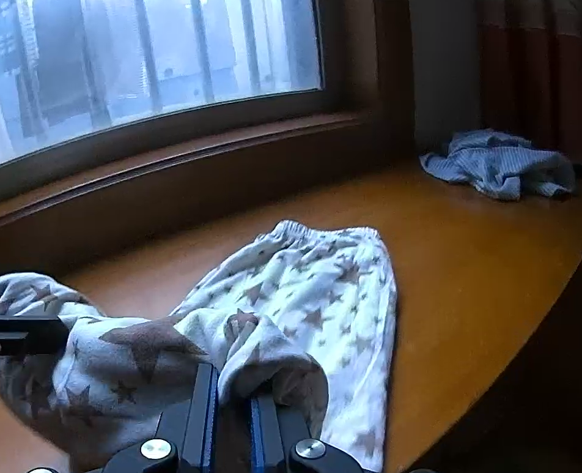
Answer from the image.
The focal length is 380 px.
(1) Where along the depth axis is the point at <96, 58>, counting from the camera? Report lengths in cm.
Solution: 46.5 cm
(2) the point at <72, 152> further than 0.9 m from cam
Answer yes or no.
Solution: No
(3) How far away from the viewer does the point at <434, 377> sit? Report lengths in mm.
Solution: 257 mm
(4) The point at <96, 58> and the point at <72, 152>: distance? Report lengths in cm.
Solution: 15.6 cm
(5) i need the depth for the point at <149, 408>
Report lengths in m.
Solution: 0.121 m
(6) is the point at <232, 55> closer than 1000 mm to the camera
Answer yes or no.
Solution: Yes
